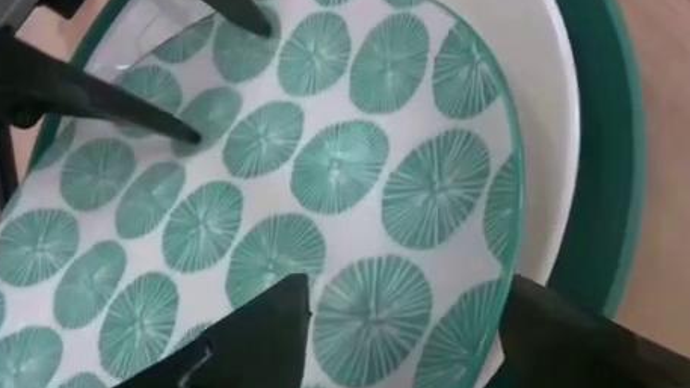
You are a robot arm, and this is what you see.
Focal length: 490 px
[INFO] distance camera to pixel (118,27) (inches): 9.8
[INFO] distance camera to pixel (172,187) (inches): 8.6
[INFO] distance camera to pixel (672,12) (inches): 6.1
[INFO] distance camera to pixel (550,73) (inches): 5.0
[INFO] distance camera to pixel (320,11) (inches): 7.7
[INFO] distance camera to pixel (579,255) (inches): 4.6
